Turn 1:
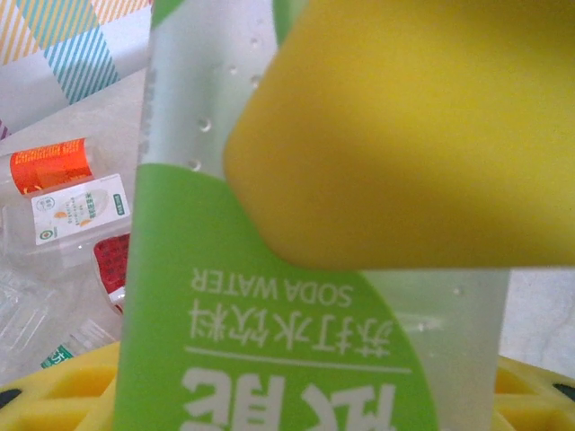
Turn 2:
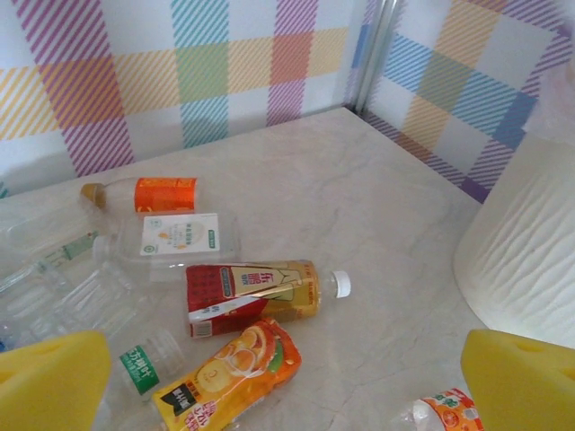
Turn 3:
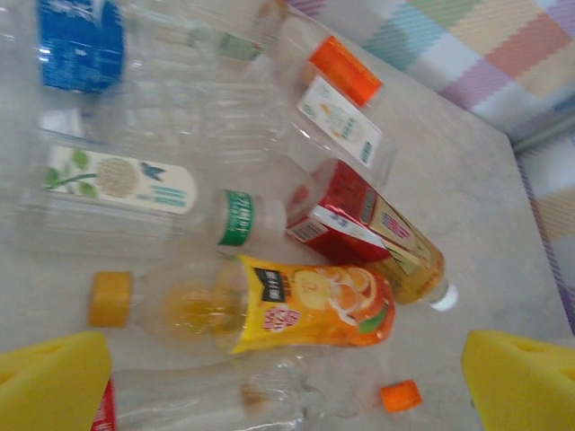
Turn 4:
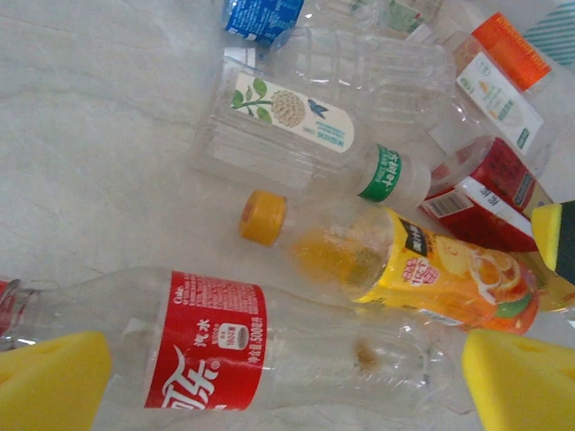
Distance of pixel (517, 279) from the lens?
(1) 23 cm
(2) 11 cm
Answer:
(1)
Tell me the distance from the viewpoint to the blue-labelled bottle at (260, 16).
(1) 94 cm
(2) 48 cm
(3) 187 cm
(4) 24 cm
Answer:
(4)
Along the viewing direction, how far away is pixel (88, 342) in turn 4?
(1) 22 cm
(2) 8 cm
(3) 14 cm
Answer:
(2)
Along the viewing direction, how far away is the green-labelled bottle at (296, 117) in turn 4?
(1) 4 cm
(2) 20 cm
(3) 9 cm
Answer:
(2)
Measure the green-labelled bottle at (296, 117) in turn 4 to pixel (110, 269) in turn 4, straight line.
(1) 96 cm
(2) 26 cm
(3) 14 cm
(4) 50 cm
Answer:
(3)
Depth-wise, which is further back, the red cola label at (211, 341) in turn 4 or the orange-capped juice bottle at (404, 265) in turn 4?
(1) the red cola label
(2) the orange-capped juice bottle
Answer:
(2)
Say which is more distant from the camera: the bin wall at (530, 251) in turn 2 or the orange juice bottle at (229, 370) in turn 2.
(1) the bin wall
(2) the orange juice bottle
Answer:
(1)
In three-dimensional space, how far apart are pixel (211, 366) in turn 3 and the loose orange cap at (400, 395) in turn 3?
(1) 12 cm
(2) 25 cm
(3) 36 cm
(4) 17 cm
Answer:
(4)
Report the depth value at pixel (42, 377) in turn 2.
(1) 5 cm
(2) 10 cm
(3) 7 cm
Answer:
(3)
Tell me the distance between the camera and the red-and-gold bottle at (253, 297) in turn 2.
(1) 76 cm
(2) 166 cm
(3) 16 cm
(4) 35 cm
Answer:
(4)
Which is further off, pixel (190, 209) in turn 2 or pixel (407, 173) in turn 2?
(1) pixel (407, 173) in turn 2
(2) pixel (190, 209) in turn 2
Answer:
(1)
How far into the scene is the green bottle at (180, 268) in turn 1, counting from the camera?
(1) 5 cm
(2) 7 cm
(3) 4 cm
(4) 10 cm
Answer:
(1)
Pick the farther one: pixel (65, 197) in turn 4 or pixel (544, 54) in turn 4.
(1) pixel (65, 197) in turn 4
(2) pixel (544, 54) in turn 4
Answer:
(2)
